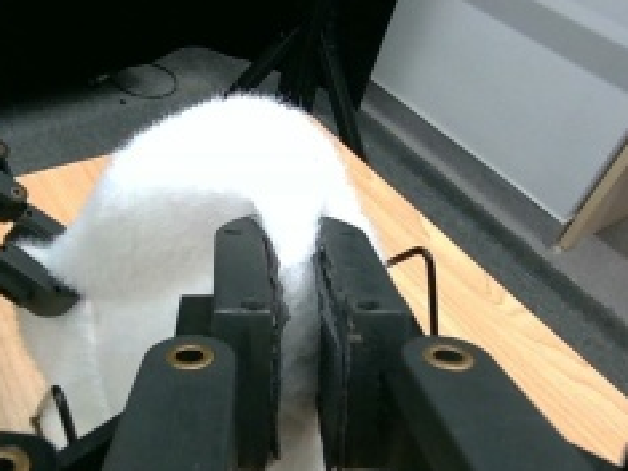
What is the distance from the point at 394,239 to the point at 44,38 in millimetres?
1209

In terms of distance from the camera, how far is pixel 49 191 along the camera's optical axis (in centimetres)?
47.5

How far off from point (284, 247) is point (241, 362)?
36 millimetres

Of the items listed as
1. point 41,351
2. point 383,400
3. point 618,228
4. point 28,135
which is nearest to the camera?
point 383,400

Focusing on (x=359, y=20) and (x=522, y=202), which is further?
(x=522, y=202)

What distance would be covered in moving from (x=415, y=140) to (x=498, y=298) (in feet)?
4.281

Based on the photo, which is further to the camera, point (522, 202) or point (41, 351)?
point (522, 202)

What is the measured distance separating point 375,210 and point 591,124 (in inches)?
39.70

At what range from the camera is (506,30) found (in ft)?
4.693

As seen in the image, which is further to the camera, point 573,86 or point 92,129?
point 92,129

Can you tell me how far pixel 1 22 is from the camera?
124.4cm

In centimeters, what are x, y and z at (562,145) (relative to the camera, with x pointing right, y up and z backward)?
(56.8, 20.8, -142.7)

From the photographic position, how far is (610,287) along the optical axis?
145.5 cm

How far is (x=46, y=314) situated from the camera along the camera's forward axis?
0.227 metres

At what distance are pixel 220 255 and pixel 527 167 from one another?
153.5 cm

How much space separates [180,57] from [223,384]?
1.972 m

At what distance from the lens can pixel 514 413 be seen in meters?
0.063

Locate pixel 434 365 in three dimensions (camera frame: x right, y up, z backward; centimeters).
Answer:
(1.4, -1.5, -7.1)

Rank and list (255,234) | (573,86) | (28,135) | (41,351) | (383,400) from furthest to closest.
1. (28,135)
2. (573,86)
3. (41,351)
4. (255,234)
5. (383,400)

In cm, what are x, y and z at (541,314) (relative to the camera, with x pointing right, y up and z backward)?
(48.9, -17.2, -134.6)

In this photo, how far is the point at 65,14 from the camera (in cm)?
133.8

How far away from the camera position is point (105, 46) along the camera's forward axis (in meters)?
1.484

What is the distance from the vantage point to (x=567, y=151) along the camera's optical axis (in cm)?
142.6
